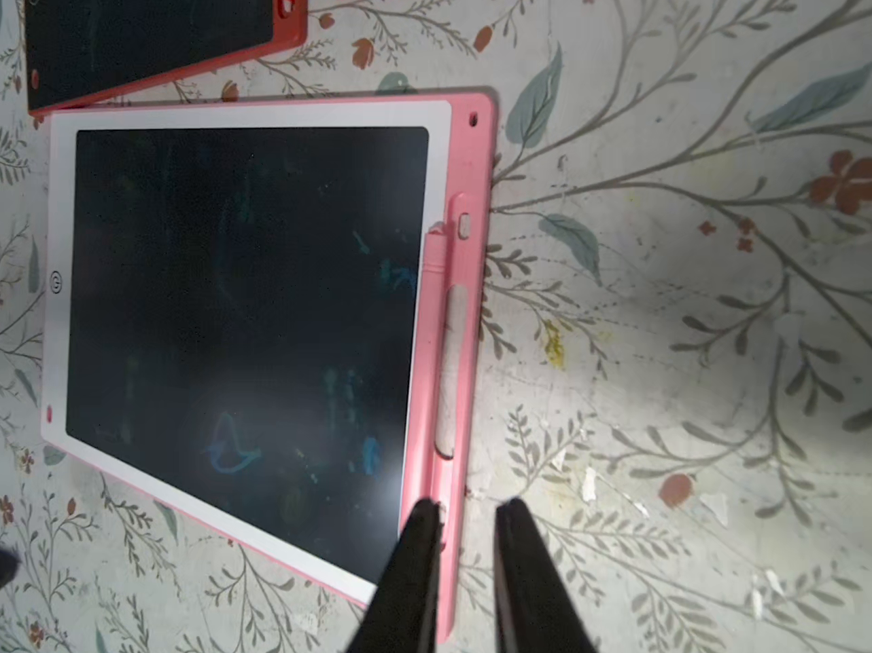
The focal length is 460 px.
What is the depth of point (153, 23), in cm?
22.8
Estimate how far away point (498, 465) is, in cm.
16.2
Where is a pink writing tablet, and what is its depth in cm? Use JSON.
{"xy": [61, 261], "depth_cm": 26.7}
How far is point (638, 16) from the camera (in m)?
0.140
